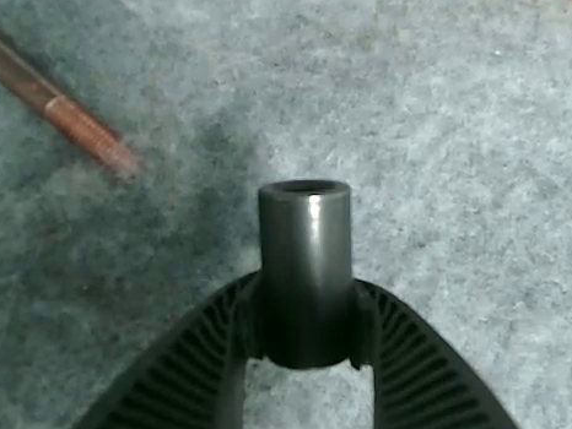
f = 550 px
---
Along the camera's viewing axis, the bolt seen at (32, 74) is 16 centimetres out.
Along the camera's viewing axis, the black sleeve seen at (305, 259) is 11 centimetres out.
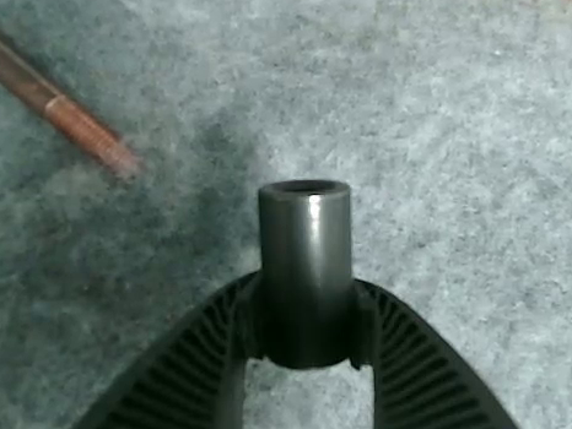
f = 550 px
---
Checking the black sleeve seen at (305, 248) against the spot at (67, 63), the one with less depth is the black sleeve seen at (305, 248).
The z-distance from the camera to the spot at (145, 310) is 15 centimetres.
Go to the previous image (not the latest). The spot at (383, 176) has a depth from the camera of 17 centimetres.
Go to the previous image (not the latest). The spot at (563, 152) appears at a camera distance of 18 centimetres.
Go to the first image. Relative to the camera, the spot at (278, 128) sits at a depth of 17 centimetres.
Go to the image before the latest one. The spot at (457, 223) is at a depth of 17 centimetres.
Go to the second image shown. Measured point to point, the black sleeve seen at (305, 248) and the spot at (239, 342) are 2 centimetres apart.
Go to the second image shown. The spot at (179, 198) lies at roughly 16 centimetres from the camera.
